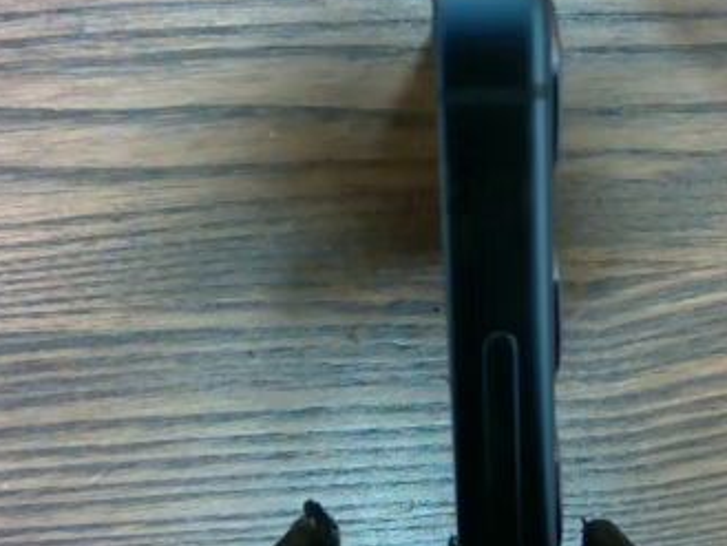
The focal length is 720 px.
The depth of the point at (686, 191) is 11.9 cm.
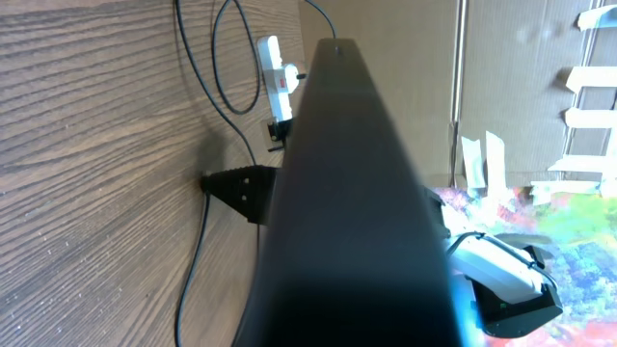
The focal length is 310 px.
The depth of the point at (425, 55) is 88.6 cm.
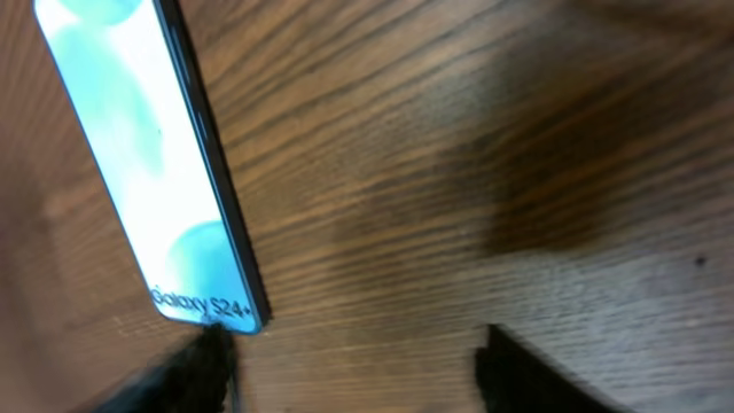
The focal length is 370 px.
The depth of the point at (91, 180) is 19.6 cm.
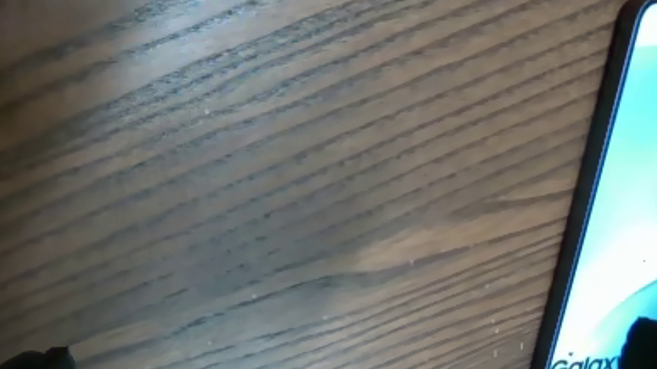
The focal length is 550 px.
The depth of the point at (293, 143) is 16.1 cm.
